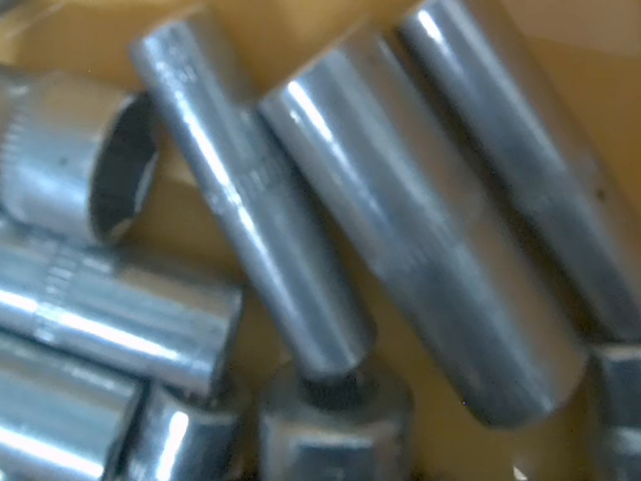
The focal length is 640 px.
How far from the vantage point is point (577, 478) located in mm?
97

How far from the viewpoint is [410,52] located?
7.5cm

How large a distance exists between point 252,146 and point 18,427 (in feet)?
0.15

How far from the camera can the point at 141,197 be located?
83 millimetres

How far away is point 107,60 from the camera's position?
8.3cm

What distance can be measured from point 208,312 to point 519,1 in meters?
0.05

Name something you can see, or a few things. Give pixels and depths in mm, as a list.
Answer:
- short silver steel socket (334,474): 80 mm

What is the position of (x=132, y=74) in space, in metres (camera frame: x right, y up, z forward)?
(-0.025, 0.021, 0.084)

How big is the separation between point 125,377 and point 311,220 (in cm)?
3.0

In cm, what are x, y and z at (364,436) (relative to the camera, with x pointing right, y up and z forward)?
(0.5, -2.1, 8.0)

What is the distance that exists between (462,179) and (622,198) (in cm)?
2.1

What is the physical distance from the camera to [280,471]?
3.27 inches

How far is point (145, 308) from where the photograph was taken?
0.08m

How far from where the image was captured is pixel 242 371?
0.310 feet

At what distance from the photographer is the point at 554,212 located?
0.248 ft
